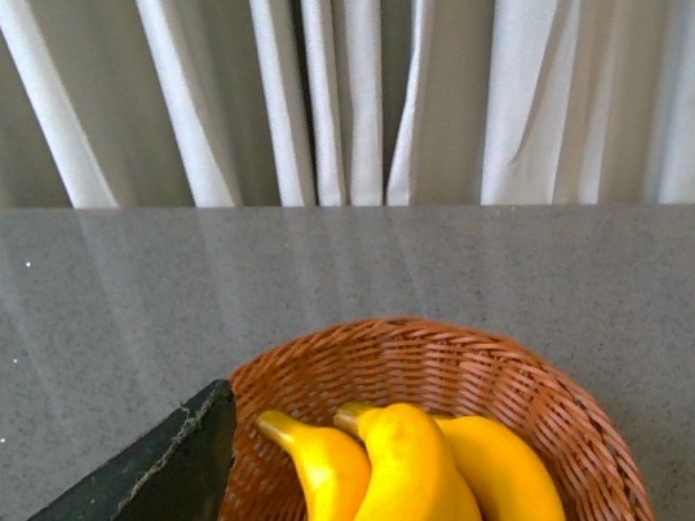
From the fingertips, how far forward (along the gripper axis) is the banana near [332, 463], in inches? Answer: 5.3 in
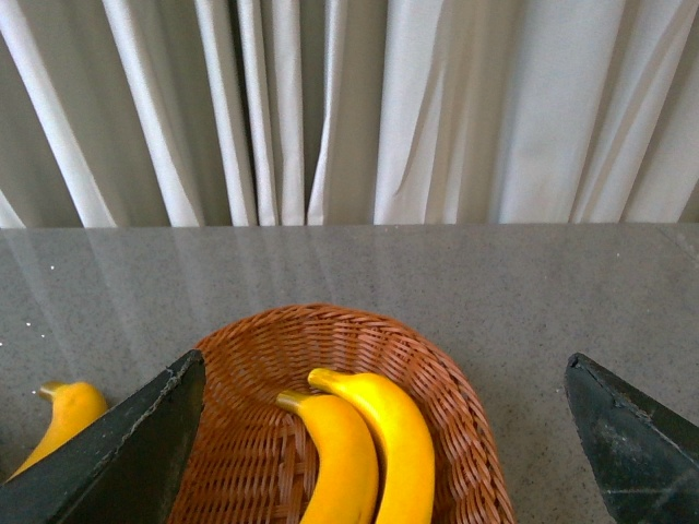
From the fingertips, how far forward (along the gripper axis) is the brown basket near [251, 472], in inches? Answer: 4.5 in
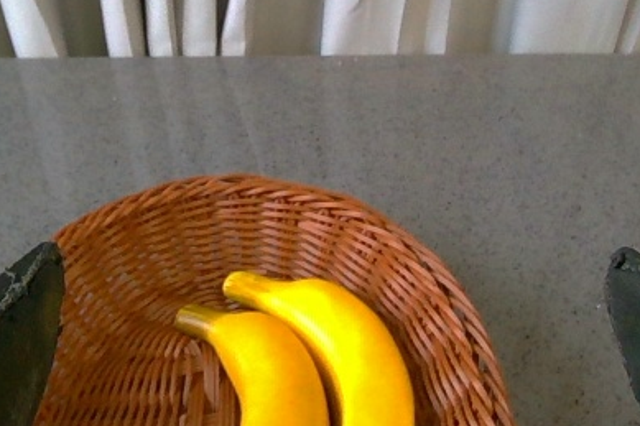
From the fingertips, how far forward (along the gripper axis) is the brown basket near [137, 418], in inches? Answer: 4.7 in
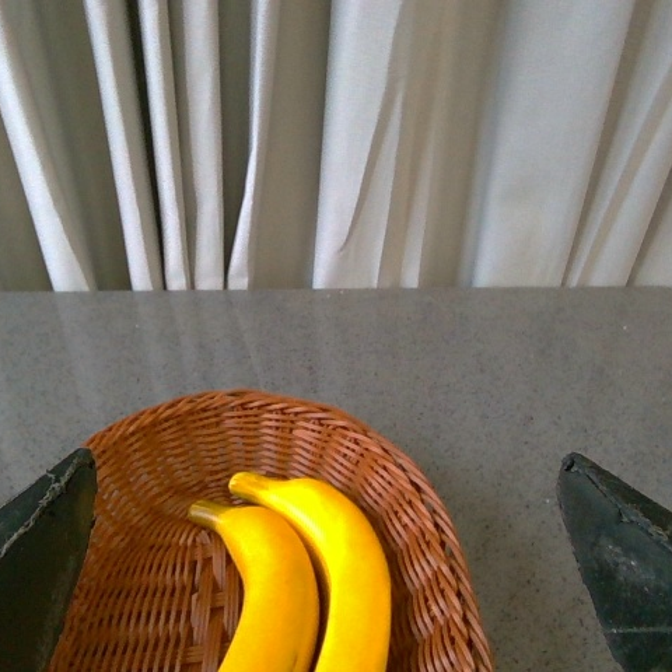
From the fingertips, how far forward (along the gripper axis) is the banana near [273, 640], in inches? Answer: 2.8 in
